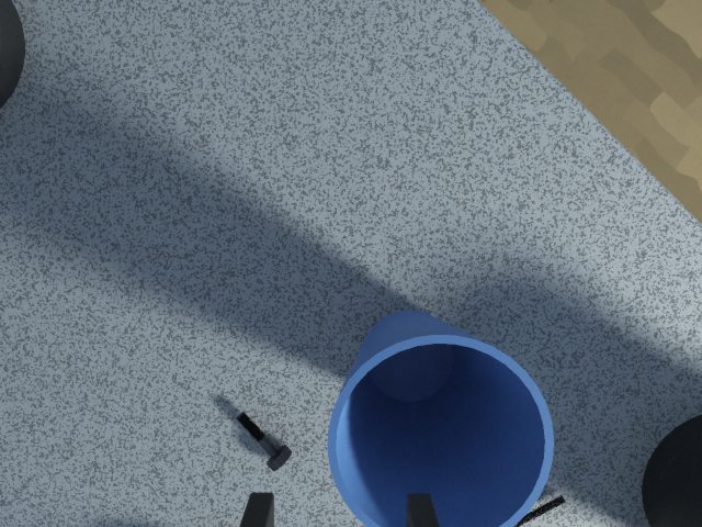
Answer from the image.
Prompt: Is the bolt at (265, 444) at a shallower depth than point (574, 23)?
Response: Yes

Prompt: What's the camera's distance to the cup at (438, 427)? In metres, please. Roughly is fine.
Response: 0.24

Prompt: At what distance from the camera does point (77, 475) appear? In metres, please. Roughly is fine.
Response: 0.28

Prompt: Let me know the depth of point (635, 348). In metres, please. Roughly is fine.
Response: 0.27

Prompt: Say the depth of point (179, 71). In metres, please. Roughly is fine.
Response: 0.26

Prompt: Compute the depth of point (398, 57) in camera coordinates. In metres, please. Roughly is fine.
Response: 0.26

